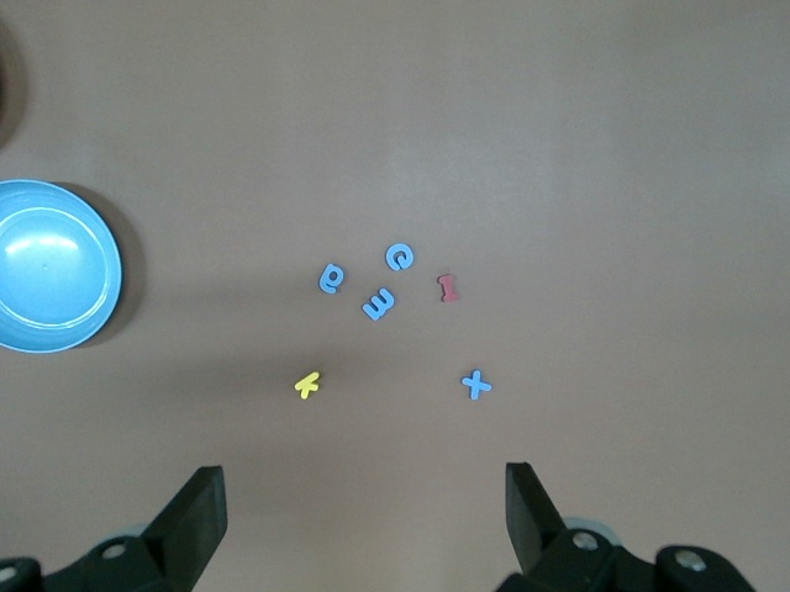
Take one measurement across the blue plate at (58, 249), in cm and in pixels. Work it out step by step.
Actual size ≈ 18.7 cm
Edge pixels: (61, 188), (61, 349)
Size in pixels = 349 - 188 = 161 px
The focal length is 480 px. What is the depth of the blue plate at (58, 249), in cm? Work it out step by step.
Distance from the camera = focal length * actual size / size in pixels = 480 * 18.7 / 161 = 55.8 cm
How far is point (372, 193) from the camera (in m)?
0.56
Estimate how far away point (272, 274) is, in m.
0.57
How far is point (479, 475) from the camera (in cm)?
61.9
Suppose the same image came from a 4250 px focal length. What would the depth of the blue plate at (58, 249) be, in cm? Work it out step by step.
Distance from the camera = focal length * actual size / size in pixels = 4250 * 18.7 / 161 = 493.6 cm
